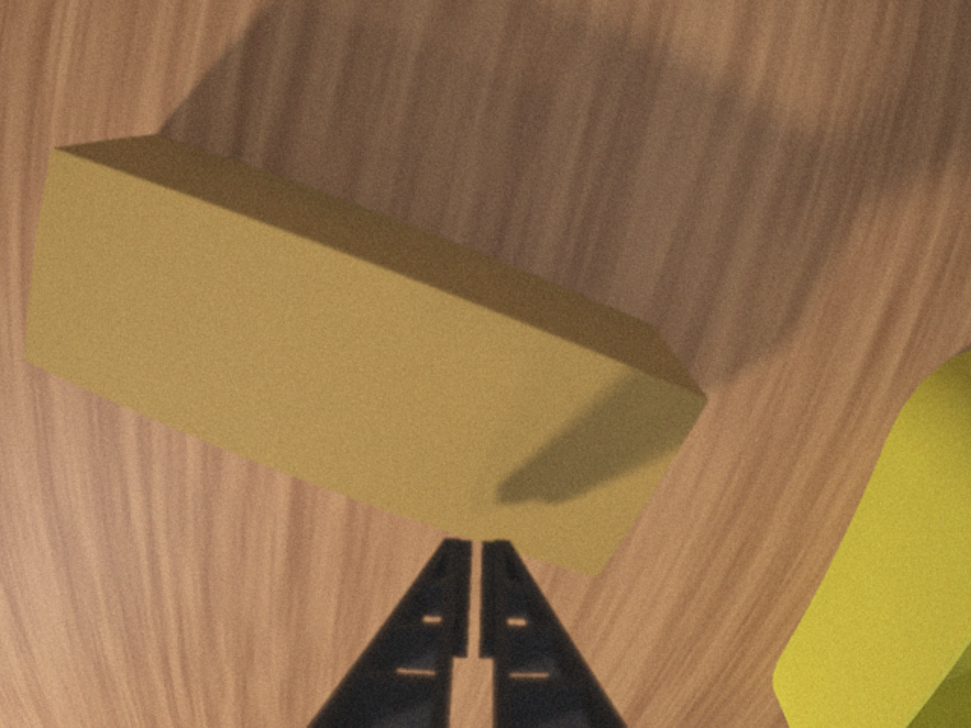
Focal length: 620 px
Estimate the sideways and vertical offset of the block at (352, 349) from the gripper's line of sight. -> Shift 2.1 cm to the left and 3.6 cm up.
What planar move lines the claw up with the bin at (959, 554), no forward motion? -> 12.1 cm to the right and 1.6 cm down, roughly.
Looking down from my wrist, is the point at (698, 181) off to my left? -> No.
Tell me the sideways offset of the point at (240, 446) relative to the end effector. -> From here, 4.4 cm to the left.
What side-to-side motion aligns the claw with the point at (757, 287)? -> Estimate: 6.7 cm to the right.
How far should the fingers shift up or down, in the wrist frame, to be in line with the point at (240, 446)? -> Go 1.7 cm up.
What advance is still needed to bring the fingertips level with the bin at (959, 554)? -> Close to 0.5 cm.
